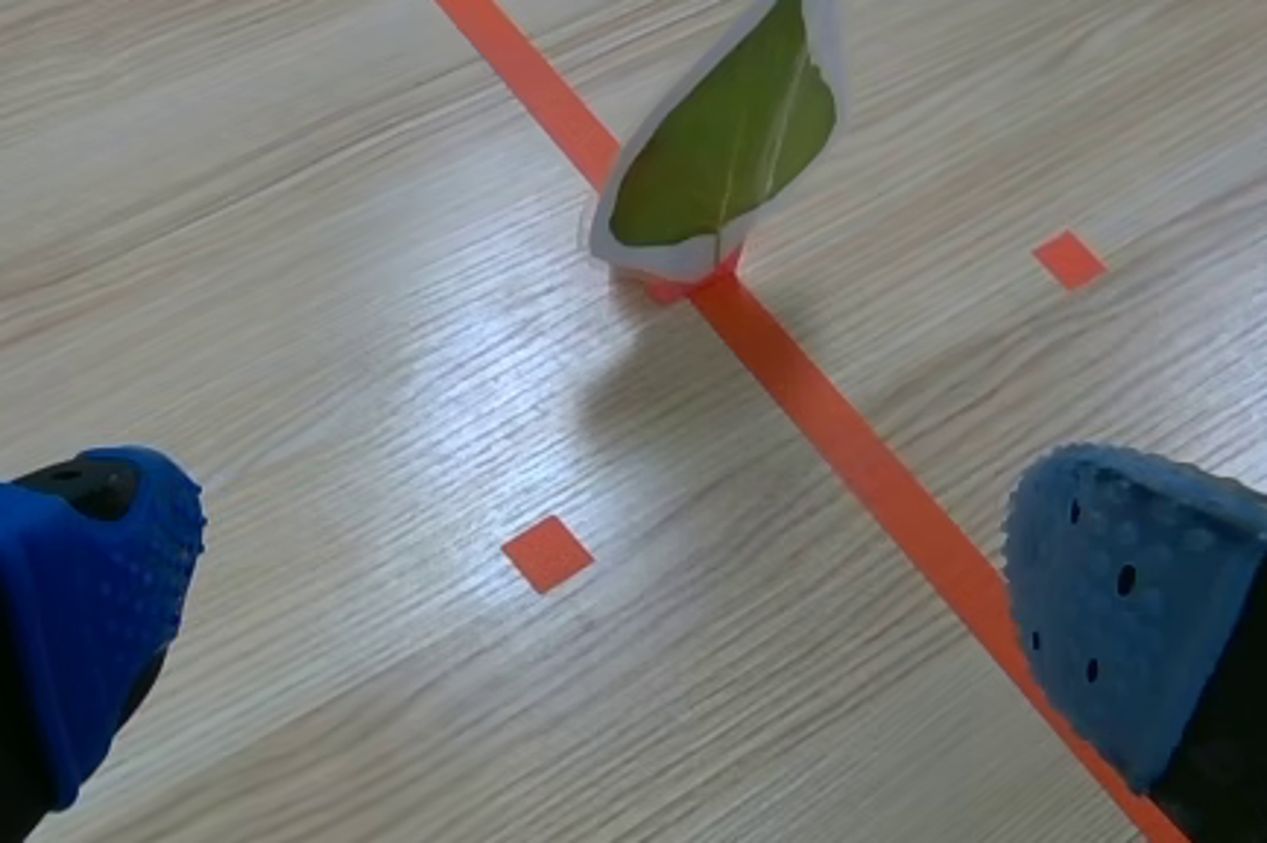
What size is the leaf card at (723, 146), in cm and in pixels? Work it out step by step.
True size ≈ 9.3 cm
Endpoints: (616, 265), (838, 20)
Size in the image = sqrt((838 - 616)^2 + (265 - 20)^2) = 331 px
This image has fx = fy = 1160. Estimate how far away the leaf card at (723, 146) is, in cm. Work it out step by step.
Depth = focal length * true size / size in the image = 1160 * 9.3 / 331 = 32.6 cm
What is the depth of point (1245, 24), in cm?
44.8
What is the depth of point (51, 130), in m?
0.415
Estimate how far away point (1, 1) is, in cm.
44.5
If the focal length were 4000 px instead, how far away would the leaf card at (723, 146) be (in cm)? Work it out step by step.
Depth = focal length * true size / size in the image = 4000 * 9.3 / 331 = 112.4 cm
